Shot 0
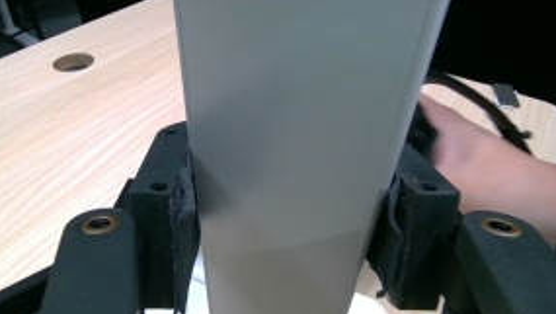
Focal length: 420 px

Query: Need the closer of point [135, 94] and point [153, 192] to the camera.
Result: Point [153, 192].
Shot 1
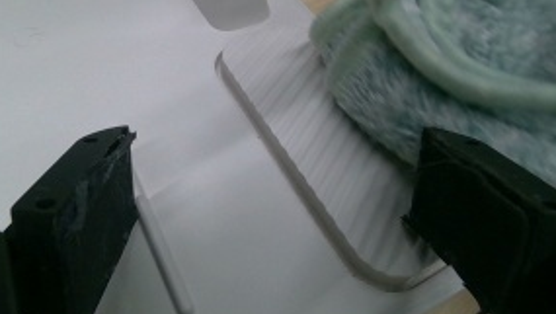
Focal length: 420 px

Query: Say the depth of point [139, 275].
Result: 3 in.
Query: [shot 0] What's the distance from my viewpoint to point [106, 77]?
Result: 19 in.
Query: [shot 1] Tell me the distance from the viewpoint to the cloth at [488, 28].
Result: 4 in.
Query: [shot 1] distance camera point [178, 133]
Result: 4 in.
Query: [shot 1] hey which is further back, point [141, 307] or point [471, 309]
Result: Point [471, 309].
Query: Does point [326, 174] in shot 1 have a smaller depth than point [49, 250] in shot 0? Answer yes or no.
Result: Yes.
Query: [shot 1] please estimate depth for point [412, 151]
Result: 4 in.
